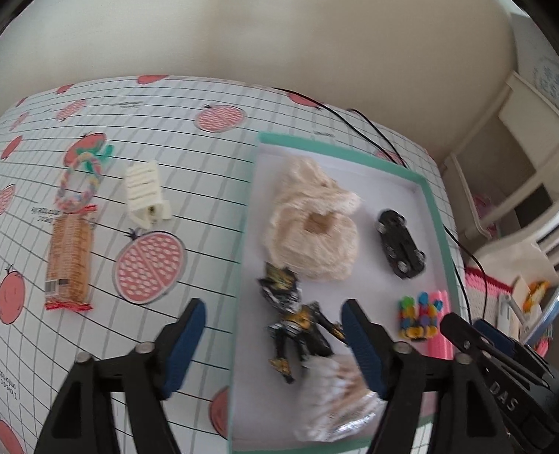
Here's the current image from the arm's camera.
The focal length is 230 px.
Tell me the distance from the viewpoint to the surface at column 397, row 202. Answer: approximately 26.6 centimeters
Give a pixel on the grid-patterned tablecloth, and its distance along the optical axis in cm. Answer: column 198, row 165, 23.3 centimeters
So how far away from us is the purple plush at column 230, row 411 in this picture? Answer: not in the image
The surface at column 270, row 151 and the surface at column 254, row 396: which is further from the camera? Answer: the surface at column 270, row 151
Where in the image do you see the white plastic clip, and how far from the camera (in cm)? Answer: column 145, row 195, 15.1 centimeters
